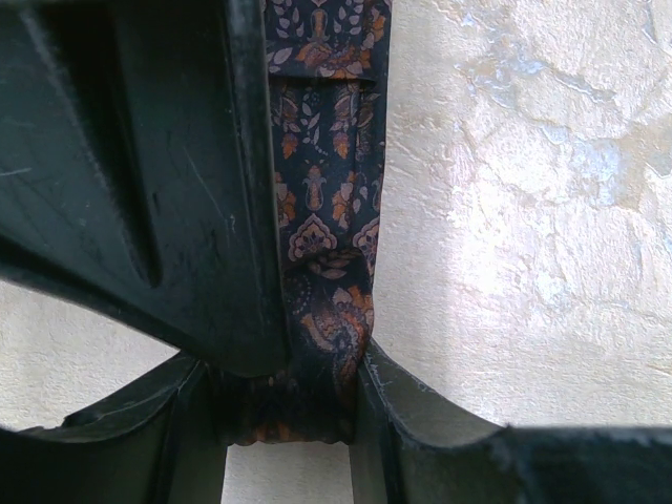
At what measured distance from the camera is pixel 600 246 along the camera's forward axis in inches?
6.24

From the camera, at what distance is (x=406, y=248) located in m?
0.16

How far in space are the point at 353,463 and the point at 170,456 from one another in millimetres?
61

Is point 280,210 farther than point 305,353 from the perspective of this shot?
Yes

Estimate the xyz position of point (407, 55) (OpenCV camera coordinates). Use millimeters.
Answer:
(25, -70, 163)

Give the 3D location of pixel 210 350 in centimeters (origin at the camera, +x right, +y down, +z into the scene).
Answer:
(-2.4, 1.9, 8.7)

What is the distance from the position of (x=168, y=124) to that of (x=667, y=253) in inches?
6.61

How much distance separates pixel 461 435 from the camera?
0.06m

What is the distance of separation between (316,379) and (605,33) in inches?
6.19

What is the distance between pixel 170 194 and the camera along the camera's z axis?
0.223ft

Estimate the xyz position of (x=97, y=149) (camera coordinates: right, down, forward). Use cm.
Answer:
(-3.3, -1.4, 6.0)

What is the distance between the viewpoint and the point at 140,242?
0.07m

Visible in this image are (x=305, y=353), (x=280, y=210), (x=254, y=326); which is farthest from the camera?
(x=280, y=210)

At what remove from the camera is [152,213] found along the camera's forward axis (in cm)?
7.0

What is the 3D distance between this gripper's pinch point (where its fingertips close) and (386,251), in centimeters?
4.2

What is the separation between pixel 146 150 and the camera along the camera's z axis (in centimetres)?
6.4

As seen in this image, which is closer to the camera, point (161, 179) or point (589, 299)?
point (161, 179)

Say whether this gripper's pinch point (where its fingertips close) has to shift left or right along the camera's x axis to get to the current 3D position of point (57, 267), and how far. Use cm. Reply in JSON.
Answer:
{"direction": "left", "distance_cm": 3.0}

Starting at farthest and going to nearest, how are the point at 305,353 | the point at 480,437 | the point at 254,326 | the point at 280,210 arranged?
the point at 280,210, the point at 305,353, the point at 254,326, the point at 480,437

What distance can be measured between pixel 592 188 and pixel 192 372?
0.471 ft

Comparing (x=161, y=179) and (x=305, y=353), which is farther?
(x=305, y=353)

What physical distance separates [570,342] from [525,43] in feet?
0.35

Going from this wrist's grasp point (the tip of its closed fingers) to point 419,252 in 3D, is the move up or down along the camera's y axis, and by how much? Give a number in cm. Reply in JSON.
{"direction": "up", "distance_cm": 2.5}

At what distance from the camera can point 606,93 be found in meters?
0.16

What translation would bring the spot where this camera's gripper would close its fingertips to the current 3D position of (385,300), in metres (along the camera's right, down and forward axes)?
(0.032, -0.008, 0.008)

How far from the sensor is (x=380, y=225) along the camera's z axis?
0.517 ft

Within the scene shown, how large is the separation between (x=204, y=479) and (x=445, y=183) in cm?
11.7
